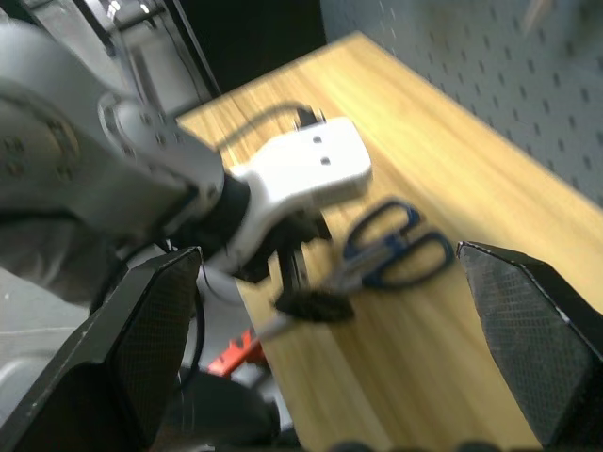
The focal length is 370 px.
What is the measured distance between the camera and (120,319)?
6.6cm

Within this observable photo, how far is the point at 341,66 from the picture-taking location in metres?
0.462

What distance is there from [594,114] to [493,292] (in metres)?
0.229

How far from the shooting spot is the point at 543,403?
2.74 inches

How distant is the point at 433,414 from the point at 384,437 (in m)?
0.034

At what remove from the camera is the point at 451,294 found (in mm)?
266

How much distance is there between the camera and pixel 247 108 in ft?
1.494

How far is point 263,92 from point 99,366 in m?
0.451

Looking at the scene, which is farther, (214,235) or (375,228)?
(375,228)

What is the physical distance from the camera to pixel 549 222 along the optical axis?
0.278m

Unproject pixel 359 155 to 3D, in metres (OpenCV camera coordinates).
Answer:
(0.035, -0.040, 0.210)

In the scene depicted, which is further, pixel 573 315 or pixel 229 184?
pixel 229 184

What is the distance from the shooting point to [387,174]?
343 millimetres

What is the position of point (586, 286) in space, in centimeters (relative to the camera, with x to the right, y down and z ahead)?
(19.6, 4.1, 24.7)

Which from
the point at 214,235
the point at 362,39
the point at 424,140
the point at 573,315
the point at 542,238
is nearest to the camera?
the point at 573,315

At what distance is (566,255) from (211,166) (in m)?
0.252

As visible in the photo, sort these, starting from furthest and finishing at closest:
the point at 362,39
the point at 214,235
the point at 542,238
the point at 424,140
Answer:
the point at 362,39
the point at 424,140
the point at 542,238
the point at 214,235

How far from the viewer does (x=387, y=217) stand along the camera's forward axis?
322mm

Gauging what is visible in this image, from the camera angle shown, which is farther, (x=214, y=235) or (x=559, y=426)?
(x=214, y=235)

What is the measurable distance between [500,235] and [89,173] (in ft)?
0.903

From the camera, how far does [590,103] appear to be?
0.780 ft

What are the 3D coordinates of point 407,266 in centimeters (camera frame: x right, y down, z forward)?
(8.5, 3.2, 28.7)

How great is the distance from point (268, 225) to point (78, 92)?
0.113 m
